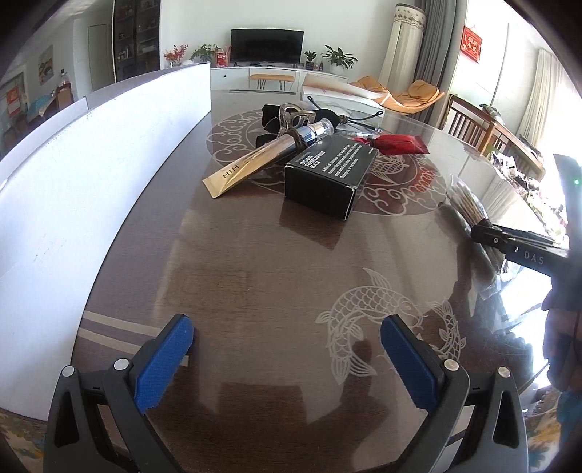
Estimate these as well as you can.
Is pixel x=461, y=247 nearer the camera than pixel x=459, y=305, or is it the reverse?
Pixel x=459, y=305.
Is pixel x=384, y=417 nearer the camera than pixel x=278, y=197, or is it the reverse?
Pixel x=384, y=417.
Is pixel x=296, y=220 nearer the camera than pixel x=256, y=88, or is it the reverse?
Pixel x=296, y=220.
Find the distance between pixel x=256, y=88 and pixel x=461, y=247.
286.0 cm.
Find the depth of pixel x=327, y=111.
27.3 cm.
